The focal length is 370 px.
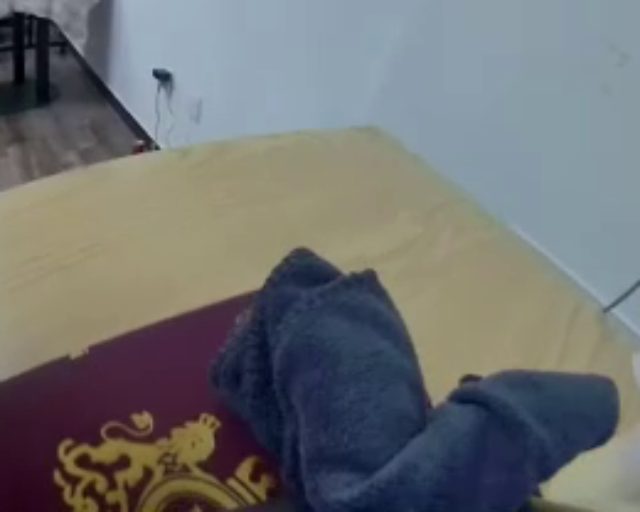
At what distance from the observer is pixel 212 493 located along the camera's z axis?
10.0 centimetres

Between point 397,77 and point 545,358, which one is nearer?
point 545,358

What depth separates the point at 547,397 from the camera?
0.081 metres

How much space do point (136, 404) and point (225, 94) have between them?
1120 mm

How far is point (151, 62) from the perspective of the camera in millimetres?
1480

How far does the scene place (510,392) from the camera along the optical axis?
82 mm

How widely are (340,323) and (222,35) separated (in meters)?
1.172

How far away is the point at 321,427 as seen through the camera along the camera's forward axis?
90 millimetres

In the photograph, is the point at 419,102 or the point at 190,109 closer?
the point at 419,102

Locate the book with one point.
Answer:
(38,439)

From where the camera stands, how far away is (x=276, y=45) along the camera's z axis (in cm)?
86.4

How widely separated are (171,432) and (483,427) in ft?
0.312

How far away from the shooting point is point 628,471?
109 mm

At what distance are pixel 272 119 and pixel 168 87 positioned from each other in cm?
70.1

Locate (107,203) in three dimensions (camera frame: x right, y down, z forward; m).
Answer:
(-0.143, -0.037, 0.247)

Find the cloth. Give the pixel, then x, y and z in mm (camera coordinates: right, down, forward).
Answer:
(382,429), at (14, 43, 85)

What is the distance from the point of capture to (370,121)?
69.9 centimetres

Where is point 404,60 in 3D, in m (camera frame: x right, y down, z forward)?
(0.133, -0.343, 0.610)
